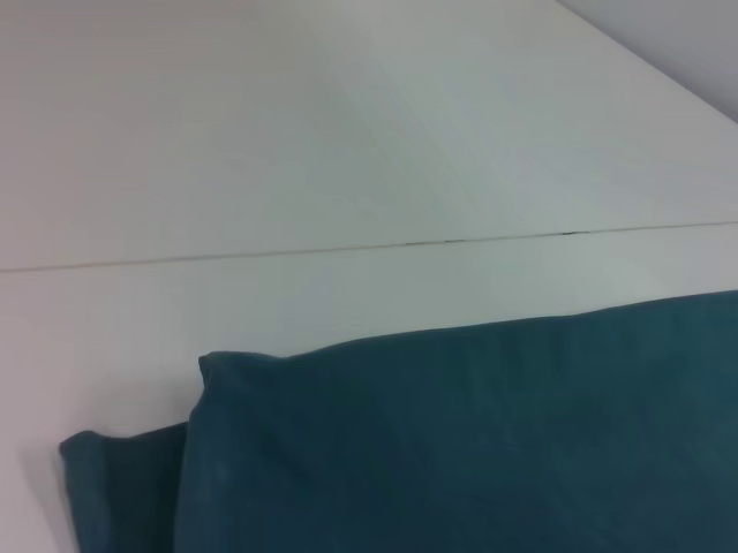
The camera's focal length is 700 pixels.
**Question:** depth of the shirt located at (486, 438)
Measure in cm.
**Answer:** 32.1

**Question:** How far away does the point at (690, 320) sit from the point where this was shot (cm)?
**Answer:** 46.2

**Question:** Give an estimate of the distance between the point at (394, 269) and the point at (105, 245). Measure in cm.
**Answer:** 16.0

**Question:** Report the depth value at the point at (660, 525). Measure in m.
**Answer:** 0.311

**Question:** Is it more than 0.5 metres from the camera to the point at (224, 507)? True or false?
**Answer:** false

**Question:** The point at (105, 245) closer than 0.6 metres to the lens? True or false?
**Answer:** true

